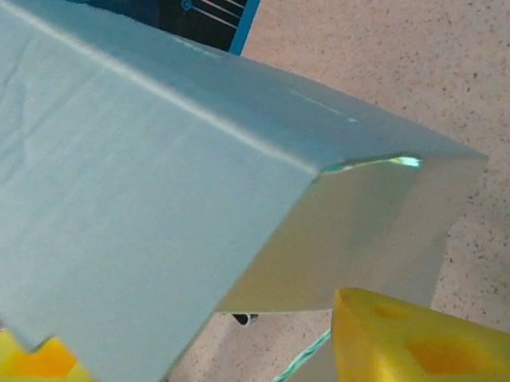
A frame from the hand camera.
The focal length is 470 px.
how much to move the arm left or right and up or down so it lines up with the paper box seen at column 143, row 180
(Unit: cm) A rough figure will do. Left 1 centimeter; up 4 centimeters.
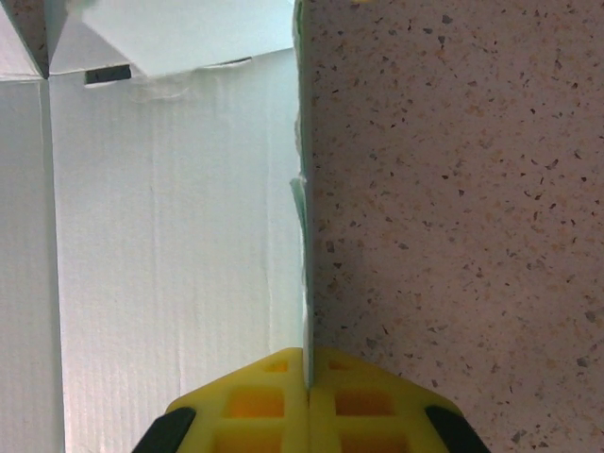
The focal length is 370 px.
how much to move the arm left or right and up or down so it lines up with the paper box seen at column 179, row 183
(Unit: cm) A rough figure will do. Left 5 centimeters; up 3 centimeters.
